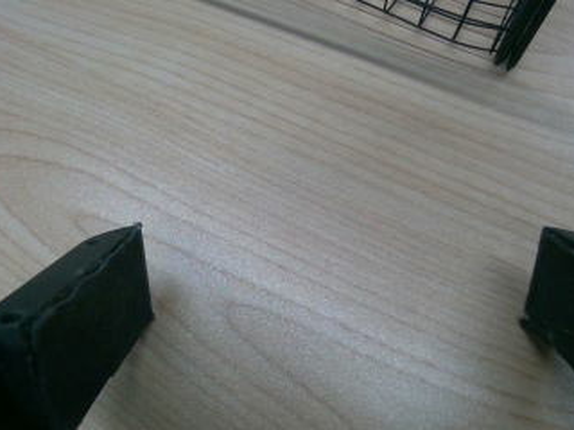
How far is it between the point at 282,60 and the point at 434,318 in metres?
0.102

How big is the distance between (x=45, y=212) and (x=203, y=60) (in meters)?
0.074

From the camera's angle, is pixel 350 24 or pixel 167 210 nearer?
pixel 167 210

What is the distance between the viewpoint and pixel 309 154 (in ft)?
0.402

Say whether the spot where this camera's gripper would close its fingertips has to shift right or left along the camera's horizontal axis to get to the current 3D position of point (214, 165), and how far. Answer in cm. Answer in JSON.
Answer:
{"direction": "left", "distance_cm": 3.6}

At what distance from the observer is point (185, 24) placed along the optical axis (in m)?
0.152

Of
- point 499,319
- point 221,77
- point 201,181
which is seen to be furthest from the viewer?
point 221,77

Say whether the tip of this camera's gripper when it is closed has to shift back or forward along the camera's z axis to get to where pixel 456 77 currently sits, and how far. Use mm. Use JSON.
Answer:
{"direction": "forward", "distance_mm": 26}

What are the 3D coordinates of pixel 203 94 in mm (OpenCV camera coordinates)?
(-28, -42, 135)

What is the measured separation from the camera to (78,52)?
0.476 feet

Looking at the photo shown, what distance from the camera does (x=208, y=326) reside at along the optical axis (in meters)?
0.099

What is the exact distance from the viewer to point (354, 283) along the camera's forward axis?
0.103 m

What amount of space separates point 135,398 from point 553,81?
0.166m

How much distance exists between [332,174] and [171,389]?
73mm

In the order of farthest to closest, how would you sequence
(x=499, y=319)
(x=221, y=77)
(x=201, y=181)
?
(x=221, y=77) → (x=201, y=181) → (x=499, y=319)

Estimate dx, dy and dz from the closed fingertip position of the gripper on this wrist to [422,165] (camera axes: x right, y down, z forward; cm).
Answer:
(2.9, -2.2, 0.8)

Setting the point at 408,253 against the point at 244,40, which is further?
the point at 244,40

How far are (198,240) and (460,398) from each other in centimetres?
7.7

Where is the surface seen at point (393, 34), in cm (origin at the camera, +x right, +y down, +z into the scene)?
(4.2, -7.0, 14.9)

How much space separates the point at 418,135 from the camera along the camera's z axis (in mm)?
126

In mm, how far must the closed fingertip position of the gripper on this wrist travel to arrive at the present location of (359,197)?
15

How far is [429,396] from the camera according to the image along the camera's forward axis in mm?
90

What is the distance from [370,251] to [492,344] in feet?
0.125

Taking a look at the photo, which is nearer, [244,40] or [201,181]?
[201,181]

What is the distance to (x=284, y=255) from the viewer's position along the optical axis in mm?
107

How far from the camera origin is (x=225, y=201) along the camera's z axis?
0.115m

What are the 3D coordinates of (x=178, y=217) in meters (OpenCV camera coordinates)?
(-0.031, 0.001, 0.113)
